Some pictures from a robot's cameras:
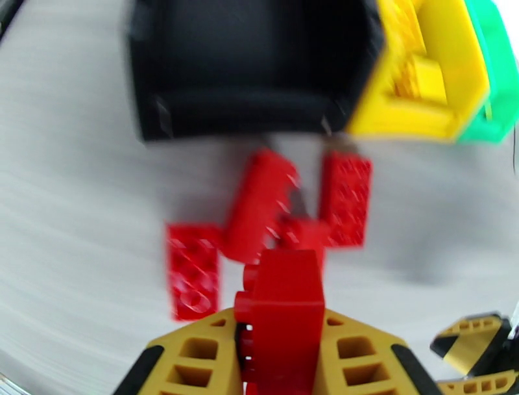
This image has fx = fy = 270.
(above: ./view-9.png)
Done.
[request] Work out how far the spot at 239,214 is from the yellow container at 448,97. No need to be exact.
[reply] about 20 cm
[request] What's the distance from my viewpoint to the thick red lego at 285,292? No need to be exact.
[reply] about 7 cm
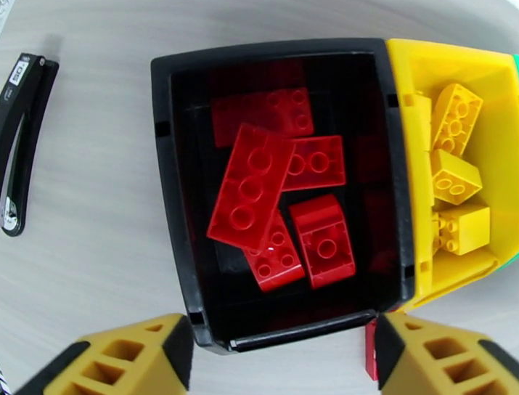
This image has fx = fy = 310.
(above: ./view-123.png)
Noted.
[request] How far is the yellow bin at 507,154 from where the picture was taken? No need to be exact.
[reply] about 17 cm
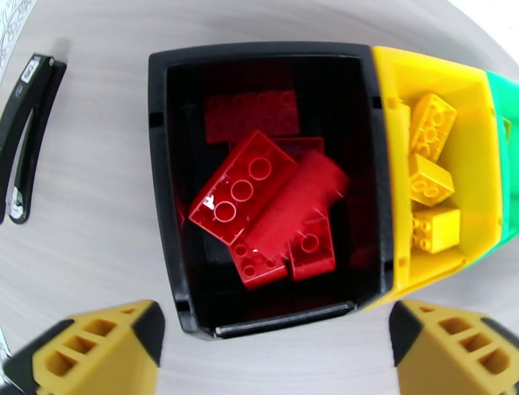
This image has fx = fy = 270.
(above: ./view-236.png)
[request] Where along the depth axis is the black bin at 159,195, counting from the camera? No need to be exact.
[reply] about 12 cm
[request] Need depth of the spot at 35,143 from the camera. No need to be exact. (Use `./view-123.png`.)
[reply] about 19 cm
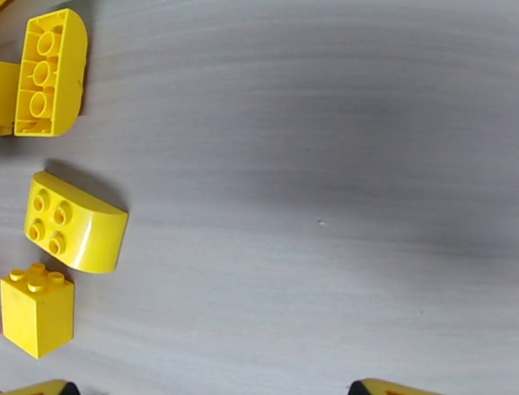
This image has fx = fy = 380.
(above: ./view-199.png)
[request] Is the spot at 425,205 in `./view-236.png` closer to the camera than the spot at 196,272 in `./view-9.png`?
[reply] no
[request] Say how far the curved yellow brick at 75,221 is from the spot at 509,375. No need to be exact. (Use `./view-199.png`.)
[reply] about 22 cm
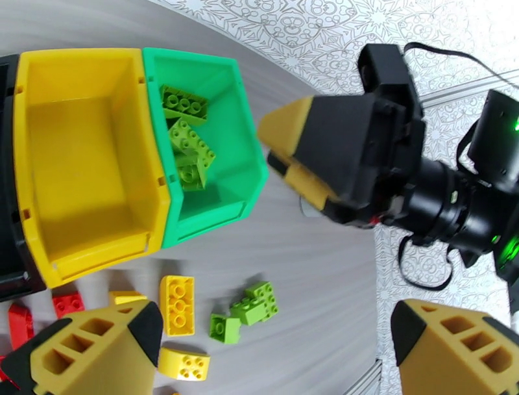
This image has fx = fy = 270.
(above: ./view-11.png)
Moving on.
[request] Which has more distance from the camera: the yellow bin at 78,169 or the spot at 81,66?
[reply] the yellow bin at 78,169
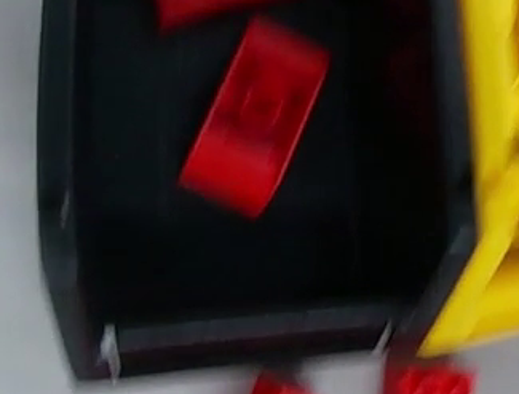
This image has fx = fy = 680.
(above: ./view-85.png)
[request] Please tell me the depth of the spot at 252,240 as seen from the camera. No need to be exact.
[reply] about 25 cm
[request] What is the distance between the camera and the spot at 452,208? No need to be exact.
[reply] about 18 cm
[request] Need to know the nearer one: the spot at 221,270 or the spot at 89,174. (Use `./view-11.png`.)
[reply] the spot at 89,174
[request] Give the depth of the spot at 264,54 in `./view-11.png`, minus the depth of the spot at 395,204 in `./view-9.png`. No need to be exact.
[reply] 26 cm
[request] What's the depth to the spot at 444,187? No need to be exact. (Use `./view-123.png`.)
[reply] about 20 cm
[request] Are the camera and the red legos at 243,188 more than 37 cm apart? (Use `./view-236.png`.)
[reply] no
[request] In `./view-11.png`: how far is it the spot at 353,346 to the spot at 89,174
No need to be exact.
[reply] about 62 cm
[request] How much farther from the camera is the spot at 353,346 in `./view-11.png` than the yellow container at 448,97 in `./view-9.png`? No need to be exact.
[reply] 36 cm
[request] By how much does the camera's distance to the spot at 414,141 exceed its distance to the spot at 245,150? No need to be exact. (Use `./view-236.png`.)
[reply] about 5 cm
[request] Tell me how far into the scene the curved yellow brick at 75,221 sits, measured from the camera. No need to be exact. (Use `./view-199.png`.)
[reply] about 16 cm
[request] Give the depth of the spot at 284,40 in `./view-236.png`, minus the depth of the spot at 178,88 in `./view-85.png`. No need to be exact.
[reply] -5 cm
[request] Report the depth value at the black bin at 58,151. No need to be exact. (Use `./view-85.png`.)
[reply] about 16 cm
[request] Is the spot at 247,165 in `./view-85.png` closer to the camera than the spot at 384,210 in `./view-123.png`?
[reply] no
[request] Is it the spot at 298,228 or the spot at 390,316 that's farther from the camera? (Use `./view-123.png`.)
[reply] the spot at 298,228
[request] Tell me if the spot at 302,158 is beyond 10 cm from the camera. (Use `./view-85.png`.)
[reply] yes
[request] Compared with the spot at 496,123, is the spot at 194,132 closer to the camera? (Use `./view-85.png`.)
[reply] no
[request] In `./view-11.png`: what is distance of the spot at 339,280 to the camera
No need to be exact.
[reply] about 53 cm
